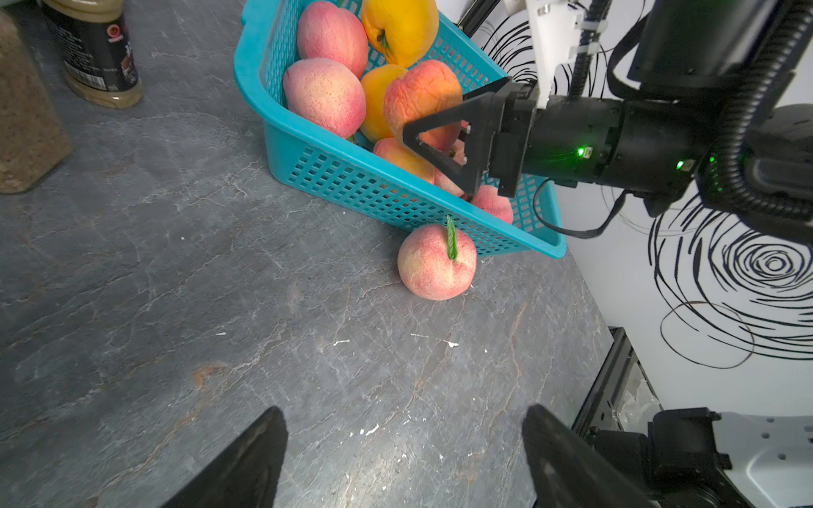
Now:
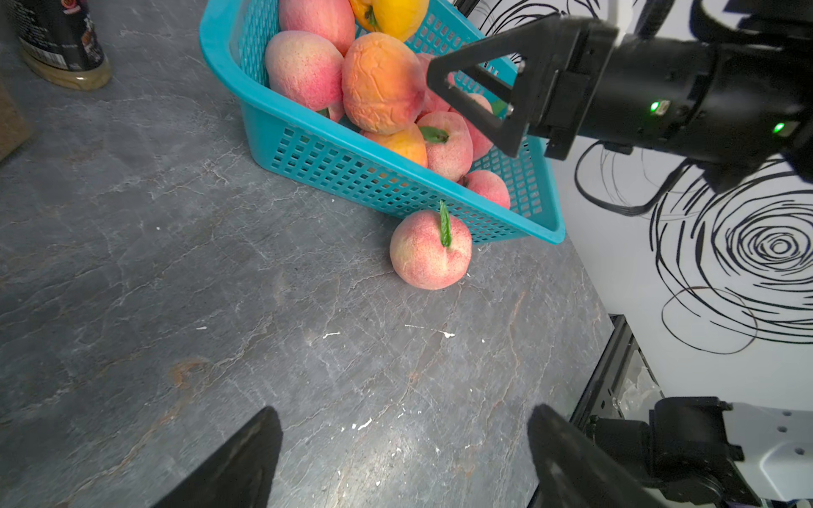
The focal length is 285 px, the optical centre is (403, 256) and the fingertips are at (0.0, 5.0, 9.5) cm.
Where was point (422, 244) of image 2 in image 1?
[430, 257]
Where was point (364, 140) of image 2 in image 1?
[377, 159]
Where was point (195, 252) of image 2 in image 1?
[216, 261]
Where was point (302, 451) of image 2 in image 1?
[312, 454]
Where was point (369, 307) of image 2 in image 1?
[377, 316]
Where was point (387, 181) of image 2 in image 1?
[398, 196]
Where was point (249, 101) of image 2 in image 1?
[272, 123]
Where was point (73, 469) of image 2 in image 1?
[102, 465]
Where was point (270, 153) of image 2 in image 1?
[288, 168]
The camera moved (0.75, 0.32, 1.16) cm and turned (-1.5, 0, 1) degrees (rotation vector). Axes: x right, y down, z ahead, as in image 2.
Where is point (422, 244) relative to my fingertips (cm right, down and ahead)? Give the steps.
Same point in image 1: (430, 257)
Lens distortion: small
Without the rotation = (430, 257) rotated by (1.5, 0, -1) degrees = (430, 249)
Disparity in x = 430 − 422 = 8 px, too small to triangulate
Estimated depth ≈ 25.0 cm
Right of the camera = (x − centre x) × depth ÷ focal length = (422 − 403) × 25.0 ÷ 285 = 1.7 cm
Down from the camera = (y − centre y) × depth ÷ focal length = (244 − 256) × 25.0 ÷ 285 = -1.1 cm
From the fingertips = (right, down, depth) − fingertips = (1.7, -1.1, 25.0) − (0.0, 5.0, 9.5) = (1.7, -6.1, 15.5) cm
Between the fingers? no
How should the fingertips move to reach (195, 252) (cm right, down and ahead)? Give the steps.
Same point in image 1: (216, 261)
Lens distortion: small
Without the rotation = (216, 261) rotated by (1.5, 0, -1) degrees = (216, 257)
Disparity in x = 216 − 195 = 21 px
Pixels from centre = 216 − 403 = -187 px
Depth = (focal length × move right − pixels from centre × move ahead) ÷ disparity = (285 × 0.75 − (-187) × 1.16) ÷ 21 = (213.75 − (-216.92)) ÷ 21 = 430.67 ÷ 21 = 20.5 cm
Right of the camera = (x − centre x) × depth ÷ focal length = (195 − 403) × 20.5 ÷ 285 = -15.0 cm
Down from the camera = (y − centre y) × depth ÷ focal length = (252 − 256) × 20.5 ÷ 285 = -0.3 cm
From the fingertips = (right, down, depth) − fingertips = (-15.0, -0.3, 20.5) − (0.0, 5.0, 9.5) = (-15.0, -5.3, 11.0) cm
Between the fingers? no
